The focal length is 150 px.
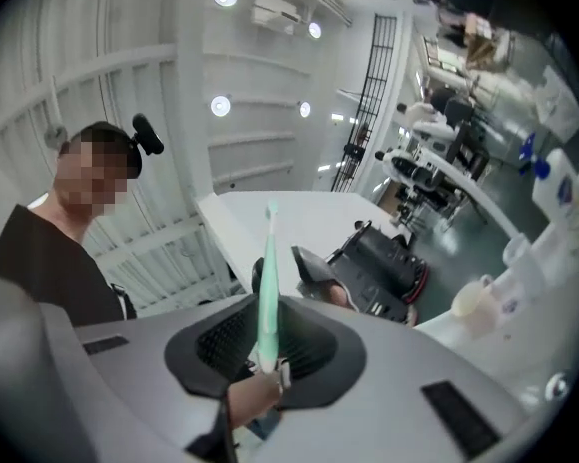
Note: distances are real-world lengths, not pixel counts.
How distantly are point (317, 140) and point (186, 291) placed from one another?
7358mm

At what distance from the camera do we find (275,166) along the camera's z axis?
624.0cm

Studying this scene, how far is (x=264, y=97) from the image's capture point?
3.925m

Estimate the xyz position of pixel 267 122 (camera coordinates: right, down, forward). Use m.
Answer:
(-0.729, -4.011, 4.755)

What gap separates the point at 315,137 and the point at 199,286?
7076mm

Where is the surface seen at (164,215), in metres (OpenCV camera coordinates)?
(-1.504, -0.184, 1.468)

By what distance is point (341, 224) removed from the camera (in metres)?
2.939

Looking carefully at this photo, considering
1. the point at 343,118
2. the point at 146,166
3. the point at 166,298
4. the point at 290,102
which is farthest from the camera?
the point at 343,118

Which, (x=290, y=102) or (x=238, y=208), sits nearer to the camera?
(x=238, y=208)

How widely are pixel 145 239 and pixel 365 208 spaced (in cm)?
437.5

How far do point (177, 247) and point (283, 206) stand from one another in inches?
81.08

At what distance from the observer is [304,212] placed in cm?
301.3

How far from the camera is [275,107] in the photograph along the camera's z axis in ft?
14.740

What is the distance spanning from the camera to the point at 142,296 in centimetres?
190.9

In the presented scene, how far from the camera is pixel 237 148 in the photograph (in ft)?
15.447

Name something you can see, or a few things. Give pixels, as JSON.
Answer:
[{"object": "handle", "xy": [267, 278]}]

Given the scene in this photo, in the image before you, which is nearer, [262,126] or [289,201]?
[289,201]

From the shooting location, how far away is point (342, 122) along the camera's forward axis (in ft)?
19.356
